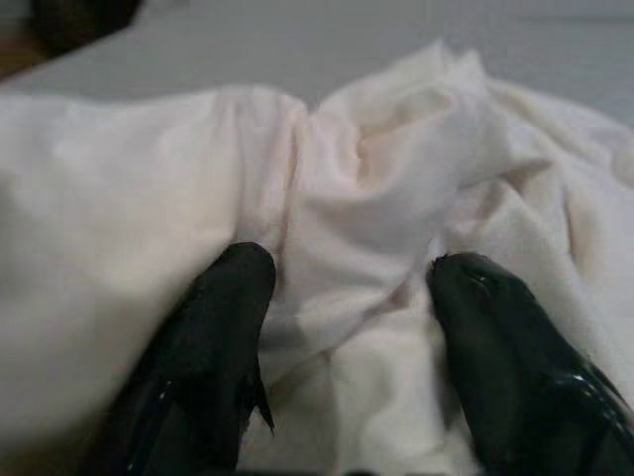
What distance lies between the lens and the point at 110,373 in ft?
0.206

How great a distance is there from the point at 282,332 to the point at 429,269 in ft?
0.125

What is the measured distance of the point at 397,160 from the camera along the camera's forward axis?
0.316 ft

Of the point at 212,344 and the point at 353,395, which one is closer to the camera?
the point at 212,344

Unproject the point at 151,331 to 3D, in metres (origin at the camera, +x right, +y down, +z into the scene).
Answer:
(-0.027, 0.015, 0.064)

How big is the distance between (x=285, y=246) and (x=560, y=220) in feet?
0.245

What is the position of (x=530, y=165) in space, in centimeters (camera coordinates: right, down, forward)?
(6.1, -2.2, 11.6)

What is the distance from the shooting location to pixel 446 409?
8.1 centimetres

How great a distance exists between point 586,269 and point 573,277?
3.0cm

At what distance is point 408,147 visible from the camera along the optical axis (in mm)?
97

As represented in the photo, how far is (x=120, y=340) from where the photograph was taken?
0.066 meters

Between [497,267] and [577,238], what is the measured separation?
0.051 m

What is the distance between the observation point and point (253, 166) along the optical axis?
111 mm

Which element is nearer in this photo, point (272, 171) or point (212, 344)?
point (212, 344)

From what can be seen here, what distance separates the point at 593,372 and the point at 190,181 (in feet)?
0.303

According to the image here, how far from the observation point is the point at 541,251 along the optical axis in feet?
0.322

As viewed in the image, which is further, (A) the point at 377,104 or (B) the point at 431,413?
(A) the point at 377,104

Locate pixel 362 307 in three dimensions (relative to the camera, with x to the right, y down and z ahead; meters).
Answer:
(0.010, 0.016, 0.094)

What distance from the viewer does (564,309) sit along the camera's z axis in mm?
87

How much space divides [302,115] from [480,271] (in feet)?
0.235

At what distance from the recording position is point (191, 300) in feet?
0.221
